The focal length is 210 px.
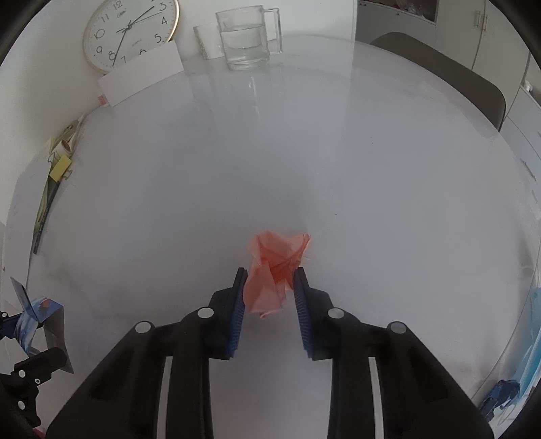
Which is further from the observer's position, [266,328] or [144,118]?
[144,118]

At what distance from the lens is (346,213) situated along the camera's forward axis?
14.9cm

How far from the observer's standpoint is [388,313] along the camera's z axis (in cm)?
11.2

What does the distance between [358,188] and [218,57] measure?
0.45 meters

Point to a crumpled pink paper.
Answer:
[276,266]

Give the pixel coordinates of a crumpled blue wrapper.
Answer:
(500, 395)

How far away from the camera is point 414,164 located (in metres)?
0.17

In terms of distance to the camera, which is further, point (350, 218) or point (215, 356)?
point (350, 218)

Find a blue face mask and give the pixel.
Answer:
(531, 341)

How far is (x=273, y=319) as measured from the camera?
0.12 metres

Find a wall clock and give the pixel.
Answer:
(130, 32)

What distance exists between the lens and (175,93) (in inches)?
11.08

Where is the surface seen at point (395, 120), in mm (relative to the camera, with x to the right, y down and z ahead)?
(156, -128, 202)

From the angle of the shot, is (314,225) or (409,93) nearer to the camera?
(314,225)

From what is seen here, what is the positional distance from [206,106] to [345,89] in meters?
0.20

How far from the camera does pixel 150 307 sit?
126mm

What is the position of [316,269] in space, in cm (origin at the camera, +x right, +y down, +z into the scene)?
(3.0, 3.0, 13.1)

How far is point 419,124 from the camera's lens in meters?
0.20

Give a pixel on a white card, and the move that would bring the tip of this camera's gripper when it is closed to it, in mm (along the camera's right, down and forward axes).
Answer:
(140, 76), offset (-283, -356, 174)

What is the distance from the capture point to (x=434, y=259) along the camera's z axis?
0.406ft

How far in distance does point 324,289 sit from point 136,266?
0.14m

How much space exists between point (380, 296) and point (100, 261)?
9.23 inches
